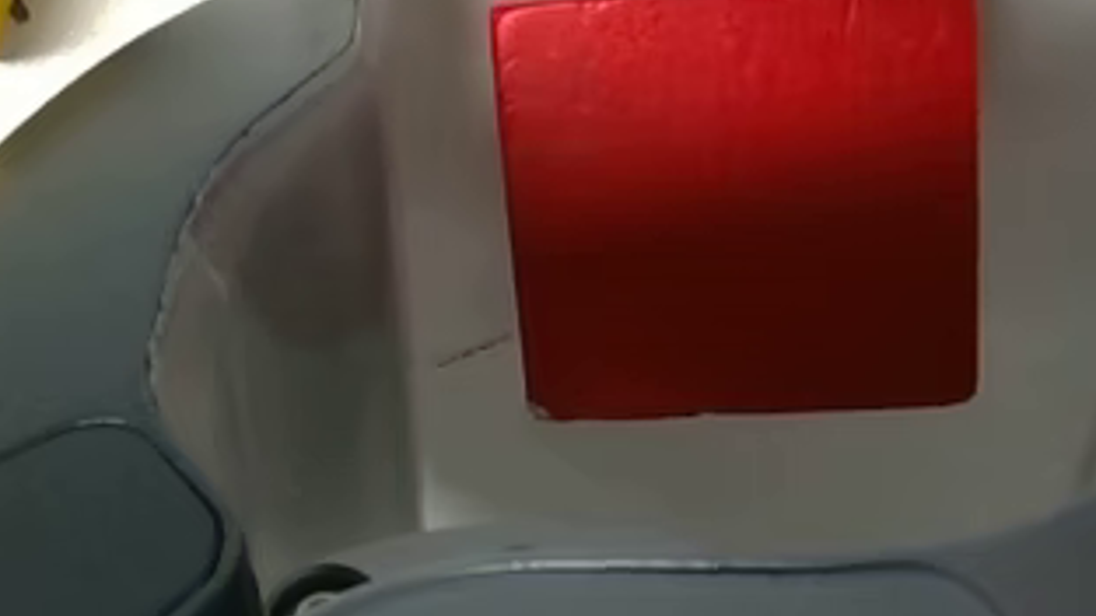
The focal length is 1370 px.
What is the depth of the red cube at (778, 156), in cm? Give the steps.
Physical span: about 3.9 cm
Edges: (501, 170), (977, 146)
Apparent span = sqrt((977 - 501)^2 + (170 - 146)^2) = 477 px
Distance from the camera = focal length * physical span / apparent span = 1370 * 3.9 / 477 = 11.2 cm
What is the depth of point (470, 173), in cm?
16.3
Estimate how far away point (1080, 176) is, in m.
0.151
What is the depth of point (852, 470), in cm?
16.6
